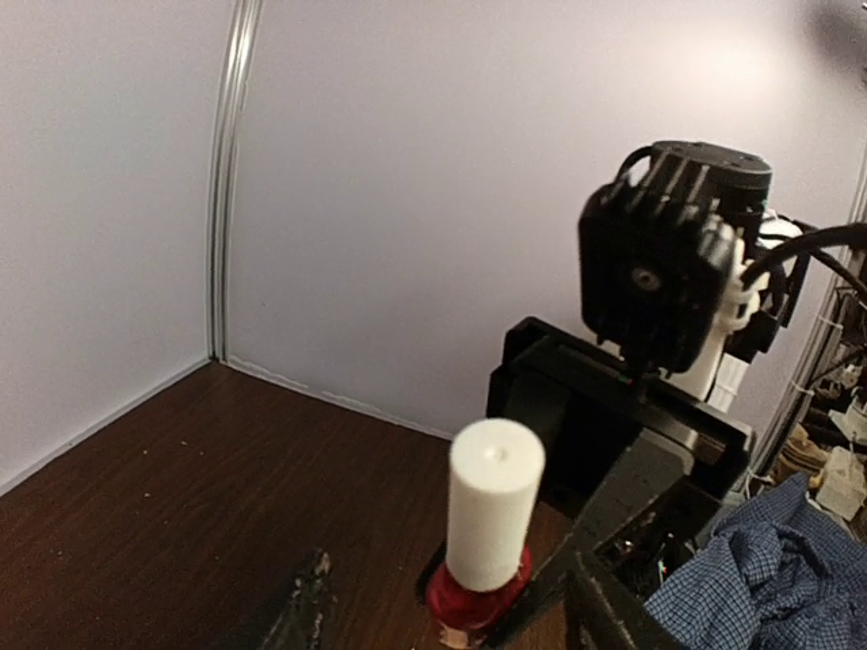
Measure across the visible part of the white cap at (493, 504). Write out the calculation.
Actual size ≈ 1.4 cm
Opposite edges: (448, 503), (532, 506)
Size in the image = √((532 - 448)² + (506 - 503)²) = 84 px
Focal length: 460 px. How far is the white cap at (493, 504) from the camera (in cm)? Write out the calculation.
Depth = focal length · actual size / size in the image = 460 · 1.4 / 84 = 7.7 cm
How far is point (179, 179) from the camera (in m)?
0.62
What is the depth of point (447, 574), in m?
0.10
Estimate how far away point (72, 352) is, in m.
0.49
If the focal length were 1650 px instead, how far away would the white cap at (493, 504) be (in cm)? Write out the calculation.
Depth = focal length · actual size / size in the image = 1650 · 1.4 / 84 = 27.5 cm
